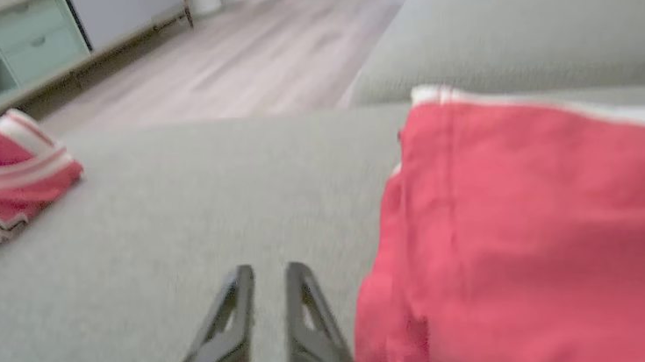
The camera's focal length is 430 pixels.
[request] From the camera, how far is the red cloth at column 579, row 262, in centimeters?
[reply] About 13.4 cm
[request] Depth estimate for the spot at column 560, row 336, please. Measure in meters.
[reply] About 0.120 m
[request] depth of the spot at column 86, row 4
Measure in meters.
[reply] About 2.178 m
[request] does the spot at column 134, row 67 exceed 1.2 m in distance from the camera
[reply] Yes
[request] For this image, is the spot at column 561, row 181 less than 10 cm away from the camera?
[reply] No
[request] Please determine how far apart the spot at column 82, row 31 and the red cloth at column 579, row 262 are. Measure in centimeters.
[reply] About 254.3 cm
